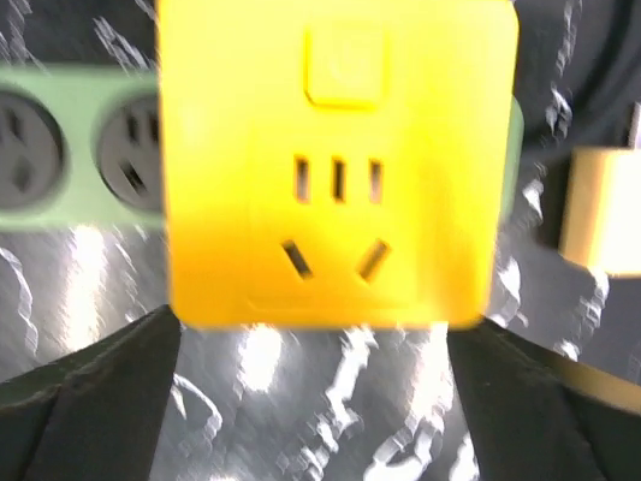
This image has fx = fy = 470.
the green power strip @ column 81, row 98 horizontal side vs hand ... Left.
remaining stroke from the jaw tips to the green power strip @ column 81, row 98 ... 4 centimetres.
